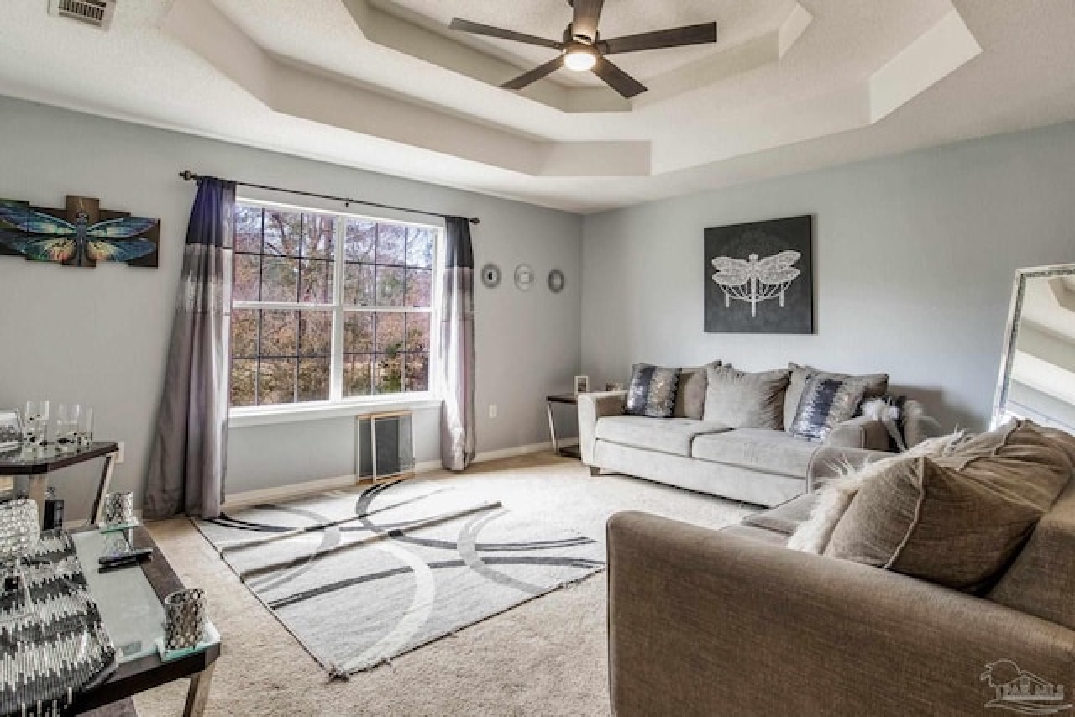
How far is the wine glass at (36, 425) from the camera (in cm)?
285.2
